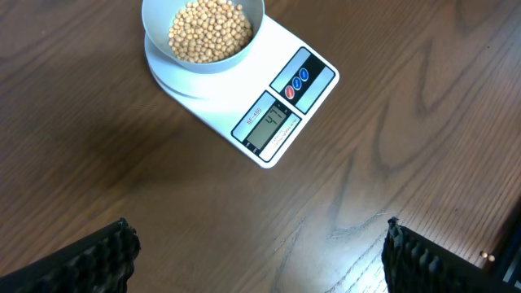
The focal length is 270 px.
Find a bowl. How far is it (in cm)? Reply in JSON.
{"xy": [158, 19], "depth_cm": 27.2}
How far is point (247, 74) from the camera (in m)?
0.309
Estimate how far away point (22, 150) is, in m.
0.307
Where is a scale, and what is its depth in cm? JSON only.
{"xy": [256, 101], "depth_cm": 30.7}
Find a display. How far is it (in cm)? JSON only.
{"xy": [269, 125], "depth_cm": 30.6}
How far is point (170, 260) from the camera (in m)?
0.291
